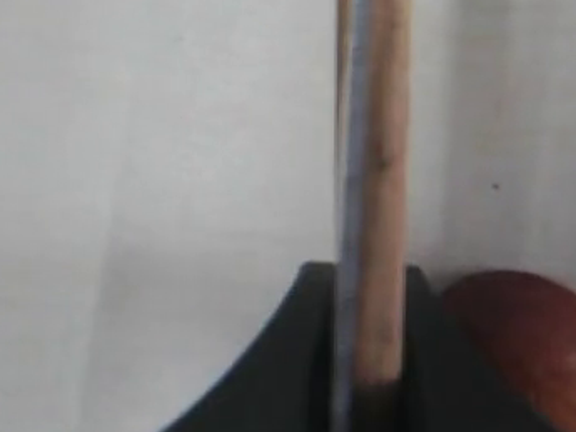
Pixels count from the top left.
The depth of the spot at [152, 147] is 14.0 cm.
A string stretched from the spot at [152, 147] to the spot at [244, 104] would measure 1.7 cm.
The spot at [521, 55] is at a depth of 12.6 cm.
Along the camera's viewing axis, the spot at [136, 109] is 14.0 cm out.
The spot at [573, 354] lies at roughly 12.1 cm from the camera.
From the look of it, the spot at [244, 104] is 13.6 cm from the camera.
The Euclidean distance from the spot at [136, 109] to the spot at [573, 354] measures 7.9 cm.
The camera's distance to the spot at [55, 252] comes out to 14.6 cm.
